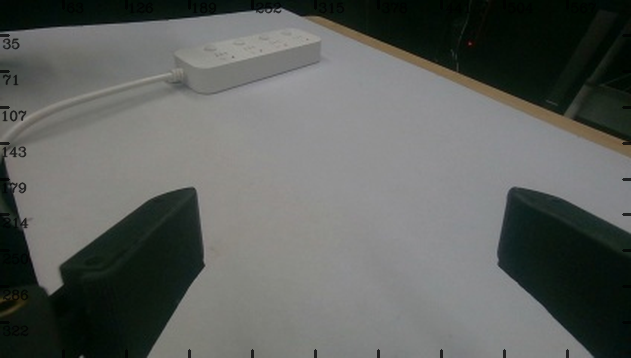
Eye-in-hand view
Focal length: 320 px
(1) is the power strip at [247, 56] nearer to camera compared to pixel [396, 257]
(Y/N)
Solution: N.
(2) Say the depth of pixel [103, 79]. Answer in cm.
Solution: 36.9
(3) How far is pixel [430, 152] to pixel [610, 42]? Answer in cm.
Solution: 146.3
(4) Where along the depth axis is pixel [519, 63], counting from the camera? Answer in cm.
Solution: 139.8
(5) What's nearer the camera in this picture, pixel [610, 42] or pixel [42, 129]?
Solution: pixel [42, 129]
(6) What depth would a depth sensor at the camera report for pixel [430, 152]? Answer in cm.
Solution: 32.1
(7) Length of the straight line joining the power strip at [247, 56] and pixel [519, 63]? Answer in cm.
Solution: 144.6
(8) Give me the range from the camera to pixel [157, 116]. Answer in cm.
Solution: 32.0
